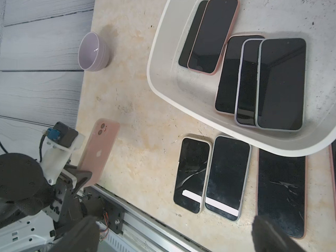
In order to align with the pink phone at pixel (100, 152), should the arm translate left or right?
Going by the photo, left.

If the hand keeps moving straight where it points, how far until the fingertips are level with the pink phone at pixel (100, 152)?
Approx. 24.2 cm.

